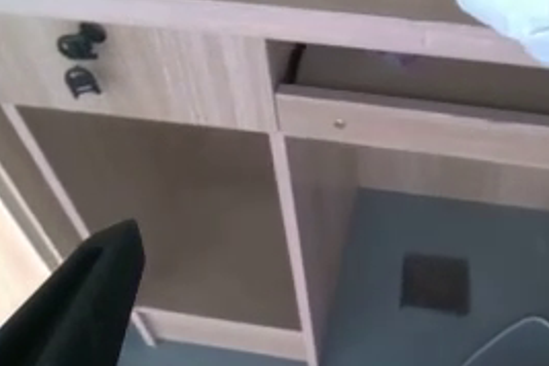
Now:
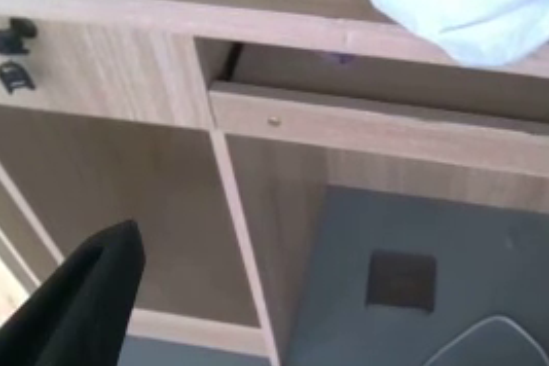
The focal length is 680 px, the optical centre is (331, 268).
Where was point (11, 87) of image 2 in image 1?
[77, 92]
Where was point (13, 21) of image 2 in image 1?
[82, 26]
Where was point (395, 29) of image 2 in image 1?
[478, 31]
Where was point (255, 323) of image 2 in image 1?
[297, 327]
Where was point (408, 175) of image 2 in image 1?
[440, 178]
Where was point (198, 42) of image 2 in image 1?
[269, 45]
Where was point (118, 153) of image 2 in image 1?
[156, 157]
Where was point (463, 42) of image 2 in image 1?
out of view
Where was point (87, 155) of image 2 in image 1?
[129, 159]
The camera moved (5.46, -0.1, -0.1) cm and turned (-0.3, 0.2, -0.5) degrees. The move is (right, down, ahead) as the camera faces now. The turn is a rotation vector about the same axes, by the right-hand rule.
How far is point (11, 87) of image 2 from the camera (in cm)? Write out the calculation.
Match in image 1: (77, 92)
Lens distortion: small
Without the rotation = (77, 92) rotated by (0.3, -0.2, 0.5) degrees = (76, 86)
Parallax in x = 76 - 11 = 65 px
Pixels from centre = 76 - 331 = -255 px
Depth = (focal length * move right - pixels from centre * move ahead) / parallax = (680 * 5.46 - (-255) * (-0.1)) / 65 = (3712.8 - 25.5) / 65 = 3687.3 / 65 = 56.7 cm
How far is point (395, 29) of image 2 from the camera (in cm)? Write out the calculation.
Match in image 1: (478, 31)
Lens distortion: small
Without the rotation = (478, 31) rotated by (0.3, -0.2, 0.5) degrees = (478, 28)
Parallax in x = 478 - 395 = 83 px
Pixels from centre = 478 - 331 = 147 px
Depth = (focal length * move right - pixels from centre * move ahead) / parallax = (680 * 5.46 - 147 * (-0.1)) / 83 = (3712.8 - (-14.7)) / 83 = 3727.5 / 83 = 44.9 cm
